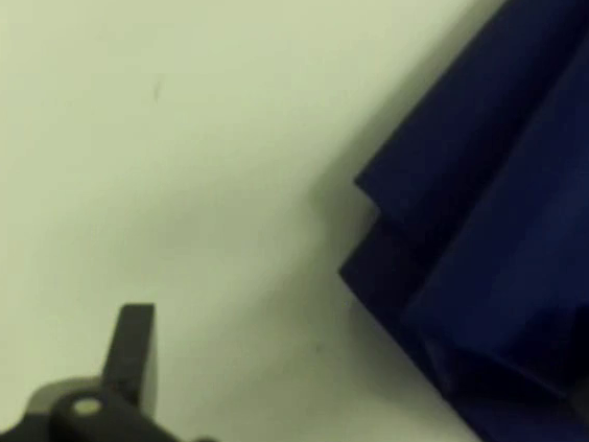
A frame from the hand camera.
Is point (98, 83) more distant from the camera than 40 cm? No
distance camera point (116, 177) I'd estimate 22.9 cm.
Estimate depth: point (550, 52). 21.2 cm from the camera.
